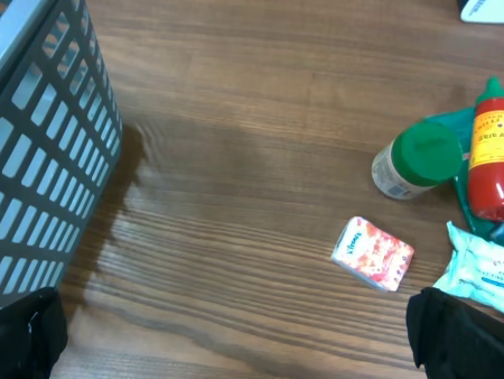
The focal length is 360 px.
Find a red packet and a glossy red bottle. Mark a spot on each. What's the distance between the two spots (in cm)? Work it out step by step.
Red packet: at (371, 253), depth ≈ 39.5 cm
Glossy red bottle: at (501, 184), depth ≈ 38.7 cm
Gap in the image plane ≈ 15.7 cm
Depth gap = 39.5 - 38.7 = 0.8 cm
Distance = √(gap in the image plane² + depth gap²) = √(15.7² + 0.8²) = 15.7 cm
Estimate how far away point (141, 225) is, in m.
0.422
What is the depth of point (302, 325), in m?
0.396
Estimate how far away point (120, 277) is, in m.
0.404
